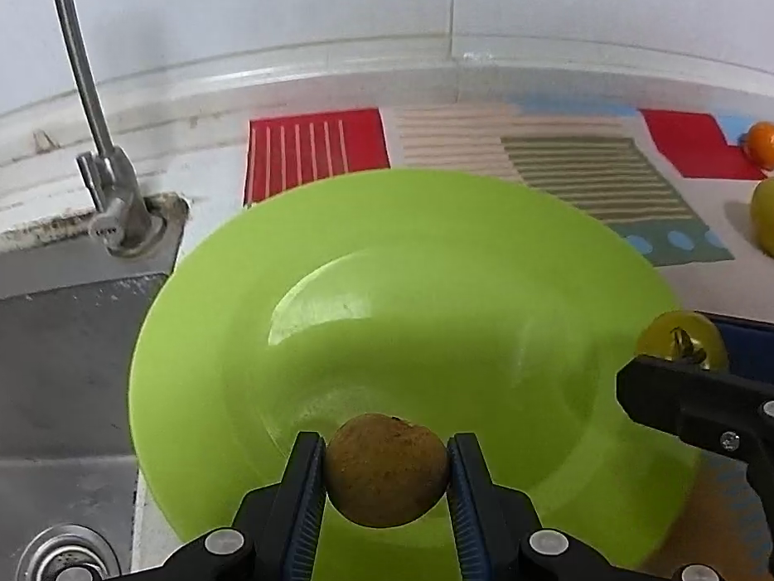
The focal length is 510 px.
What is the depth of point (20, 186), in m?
0.311
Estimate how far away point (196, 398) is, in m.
0.170
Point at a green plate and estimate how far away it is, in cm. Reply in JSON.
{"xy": [391, 268], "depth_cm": 22.9}
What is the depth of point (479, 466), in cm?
10.3
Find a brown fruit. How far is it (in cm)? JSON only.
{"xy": [386, 470], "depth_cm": 10.3}
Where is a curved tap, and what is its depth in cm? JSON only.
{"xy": [59, 4], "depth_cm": 17.4}
